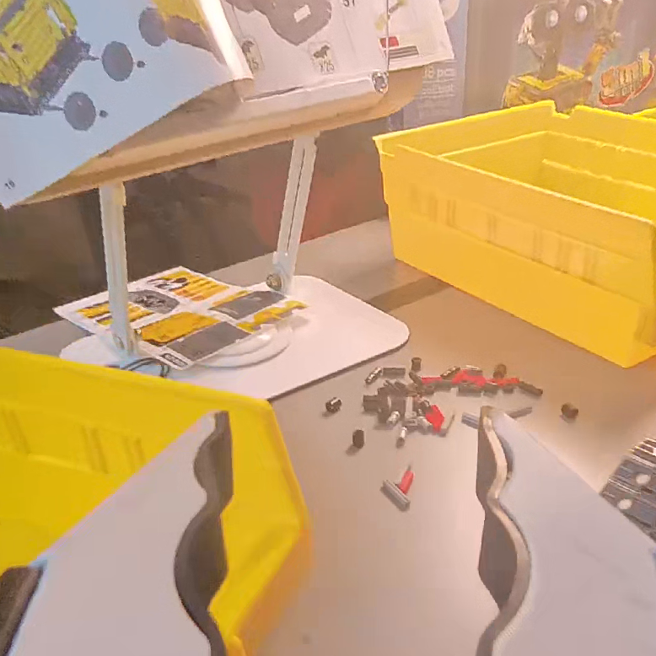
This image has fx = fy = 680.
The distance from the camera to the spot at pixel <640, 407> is 0.42 m.
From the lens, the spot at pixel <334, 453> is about 0.40 m away.
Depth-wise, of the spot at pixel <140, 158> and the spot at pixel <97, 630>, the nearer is the spot at pixel <97, 630>.
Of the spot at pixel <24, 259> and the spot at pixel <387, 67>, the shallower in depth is the spot at pixel <387, 67>.
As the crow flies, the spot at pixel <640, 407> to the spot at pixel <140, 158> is 0.32 m.
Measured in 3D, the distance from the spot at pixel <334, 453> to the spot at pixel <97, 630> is 0.32 m.
